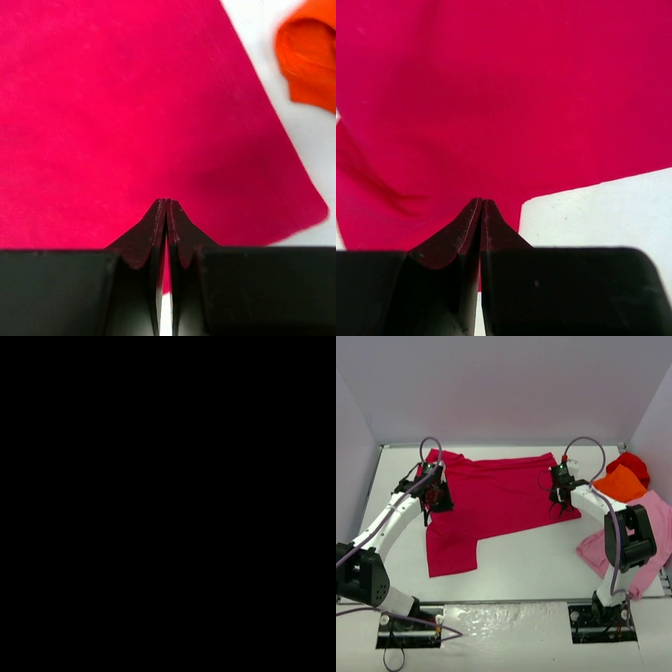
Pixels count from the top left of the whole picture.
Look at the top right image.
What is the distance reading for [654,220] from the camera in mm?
374

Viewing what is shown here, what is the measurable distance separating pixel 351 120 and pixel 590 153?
0.788ft

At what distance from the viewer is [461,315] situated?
0.221ft

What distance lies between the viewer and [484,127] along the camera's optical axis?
261 millimetres

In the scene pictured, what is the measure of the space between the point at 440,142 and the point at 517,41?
11.5 cm

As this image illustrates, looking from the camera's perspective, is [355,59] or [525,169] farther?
[525,169]

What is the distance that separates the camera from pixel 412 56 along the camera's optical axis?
0.225 meters

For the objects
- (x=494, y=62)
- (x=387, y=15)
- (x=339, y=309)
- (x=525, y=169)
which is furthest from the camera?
(x=525, y=169)

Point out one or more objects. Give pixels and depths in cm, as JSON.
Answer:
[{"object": "bare table", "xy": [621, 217], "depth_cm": 35.6}, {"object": "crimson t-shirt", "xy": [517, 105], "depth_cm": 26.3}]

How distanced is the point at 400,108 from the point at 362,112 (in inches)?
1.25

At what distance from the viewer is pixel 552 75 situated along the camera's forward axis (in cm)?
26.5

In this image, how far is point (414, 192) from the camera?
10.23 inches

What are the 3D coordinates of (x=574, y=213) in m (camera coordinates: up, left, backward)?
(-0.055, -0.085, -0.332)

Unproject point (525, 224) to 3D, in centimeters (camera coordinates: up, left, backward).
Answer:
(-6.5, -2.5, -31.7)

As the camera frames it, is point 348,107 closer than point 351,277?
No

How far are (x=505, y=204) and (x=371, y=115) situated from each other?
15.7 cm

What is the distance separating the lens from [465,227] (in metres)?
0.099

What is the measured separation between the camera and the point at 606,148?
31.1cm
